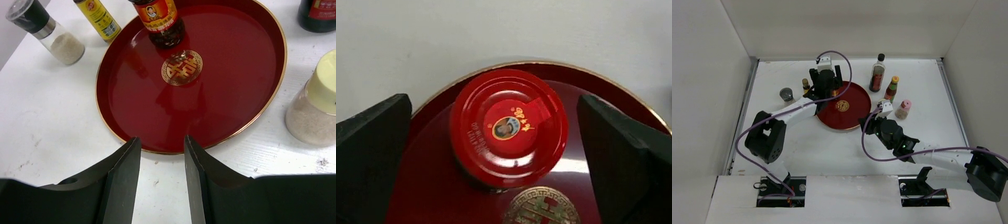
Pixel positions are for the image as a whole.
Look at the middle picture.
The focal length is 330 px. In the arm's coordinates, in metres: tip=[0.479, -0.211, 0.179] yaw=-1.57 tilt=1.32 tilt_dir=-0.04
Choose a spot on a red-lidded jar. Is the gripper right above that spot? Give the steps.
Red-lidded jar: at (509, 129)
Where the gripper would land: (485, 120)
Offset right in the picture ≈ 0.013 m
Offset up in the picture ≈ -0.004 m
Picture right, in the arm's axes = (cos(yaw), sin(yaw)) = (cos(-1.57), sin(-1.57)) = (0.001, -1.000)
Picture up, in the arm's axes = (-sin(yaw), cos(yaw)) = (1.000, 0.001)
Move = offset right × picture right + offset up × picture up = 0.013 × (0.001, -1.000) + (-0.004) × (1.000, 0.001) = (-0.004, -0.013) m
New position = tip + move = (0.479, -0.211) + (-0.004, -0.013) = (0.475, -0.224) m
Distance to move = √((-0.004)² + (-0.013)²) = 0.014 m
Lined up (within 0.02 m)? 0.014 < 0.02, so yes
